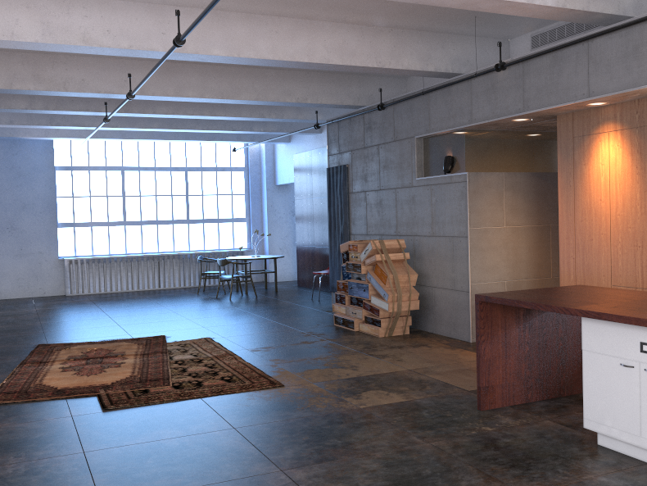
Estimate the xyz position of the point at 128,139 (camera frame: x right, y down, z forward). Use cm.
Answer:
(-430, -228, 1631)

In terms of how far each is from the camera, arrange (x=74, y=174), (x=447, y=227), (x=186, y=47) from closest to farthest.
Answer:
1. (x=186, y=47)
2. (x=447, y=227)
3. (x=74, y=174)

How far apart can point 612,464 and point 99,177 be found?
50.1 ft

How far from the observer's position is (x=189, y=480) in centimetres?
462

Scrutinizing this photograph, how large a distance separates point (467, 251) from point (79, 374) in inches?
186

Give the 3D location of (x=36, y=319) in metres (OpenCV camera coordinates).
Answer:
(-5.00, 1.33, 13.02)

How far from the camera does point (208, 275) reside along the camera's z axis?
667 inches

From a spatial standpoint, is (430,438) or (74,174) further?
(74,174)

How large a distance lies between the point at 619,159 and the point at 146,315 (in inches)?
338

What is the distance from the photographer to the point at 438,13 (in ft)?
27.6

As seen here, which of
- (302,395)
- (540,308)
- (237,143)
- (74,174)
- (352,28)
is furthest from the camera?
(237,143)

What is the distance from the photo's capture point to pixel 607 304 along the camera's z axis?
196 inches

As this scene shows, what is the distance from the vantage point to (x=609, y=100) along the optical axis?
7.08m

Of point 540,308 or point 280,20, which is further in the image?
point 280,20

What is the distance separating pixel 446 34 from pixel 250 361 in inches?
190

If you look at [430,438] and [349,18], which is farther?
[349,18]

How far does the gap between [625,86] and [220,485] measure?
4.95 metres

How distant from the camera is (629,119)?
281 inches

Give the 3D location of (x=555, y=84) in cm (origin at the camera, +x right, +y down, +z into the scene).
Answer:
(241, -165, 742)

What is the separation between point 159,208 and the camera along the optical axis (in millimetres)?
18225

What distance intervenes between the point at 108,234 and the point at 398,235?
30.9 feet

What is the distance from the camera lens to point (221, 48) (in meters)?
8.20

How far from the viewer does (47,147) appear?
1711cm
